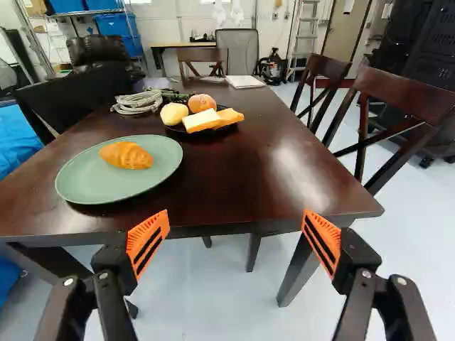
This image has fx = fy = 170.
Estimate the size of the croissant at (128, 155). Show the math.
Real span: about 12.3 cm
Edges: (99, 155), (150, 155)
Span in the image = 150 - 99 = 51 px
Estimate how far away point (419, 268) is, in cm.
86.6
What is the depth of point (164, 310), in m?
0.73
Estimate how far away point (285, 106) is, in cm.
69.5
